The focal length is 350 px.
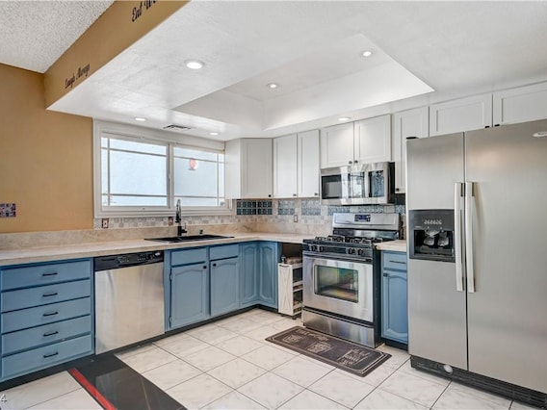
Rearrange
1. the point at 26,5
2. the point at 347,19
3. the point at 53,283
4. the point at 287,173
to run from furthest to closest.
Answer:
the point at 287,173, the point at 53,283, the point at 26,5, the point at 347,19

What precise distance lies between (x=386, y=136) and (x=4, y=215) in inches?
139

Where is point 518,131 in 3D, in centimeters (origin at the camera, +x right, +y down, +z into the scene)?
(154, -46, 224)

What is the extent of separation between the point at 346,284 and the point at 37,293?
8.42 ft

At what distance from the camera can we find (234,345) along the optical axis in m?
3.10

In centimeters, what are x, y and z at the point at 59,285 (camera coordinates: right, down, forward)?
(-163, 61, 256)

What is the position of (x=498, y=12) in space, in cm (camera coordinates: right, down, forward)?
(109, -93, 172)

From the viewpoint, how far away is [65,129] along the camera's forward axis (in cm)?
320

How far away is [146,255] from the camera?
3.10m

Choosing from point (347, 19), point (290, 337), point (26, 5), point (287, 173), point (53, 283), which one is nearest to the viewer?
point (347, 19)

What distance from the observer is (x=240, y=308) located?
3935 millimetres

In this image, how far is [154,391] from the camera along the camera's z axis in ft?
7.68

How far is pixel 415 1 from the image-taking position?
5.28 ft

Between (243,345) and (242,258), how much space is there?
1079 mm

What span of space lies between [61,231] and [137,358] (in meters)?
1.38

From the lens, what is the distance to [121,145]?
364cm

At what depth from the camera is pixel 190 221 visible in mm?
4259

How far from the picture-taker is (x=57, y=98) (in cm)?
282

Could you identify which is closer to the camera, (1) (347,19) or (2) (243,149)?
(1) (347,19)

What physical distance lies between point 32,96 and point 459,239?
145 inches

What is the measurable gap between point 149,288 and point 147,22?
222 centimetres

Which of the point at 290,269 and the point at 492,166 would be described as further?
the point at 290,269

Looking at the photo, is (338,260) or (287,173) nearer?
(338,260)
